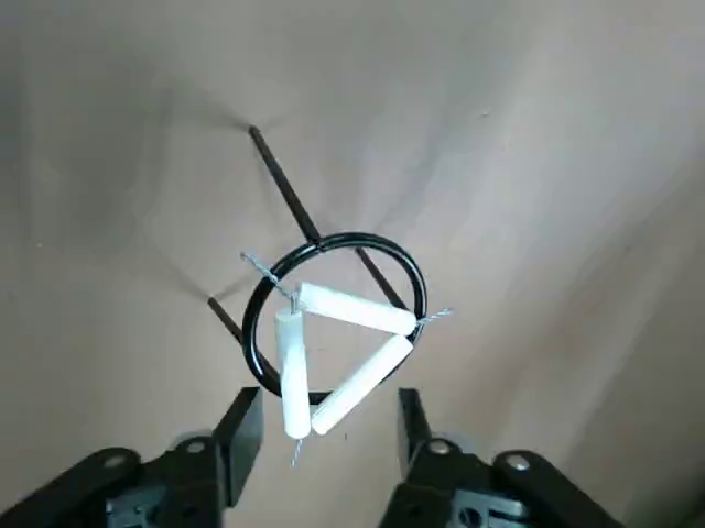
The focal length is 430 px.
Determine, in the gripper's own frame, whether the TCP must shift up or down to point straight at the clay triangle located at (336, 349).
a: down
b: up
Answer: a
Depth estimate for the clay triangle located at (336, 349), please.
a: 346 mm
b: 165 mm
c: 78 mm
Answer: a
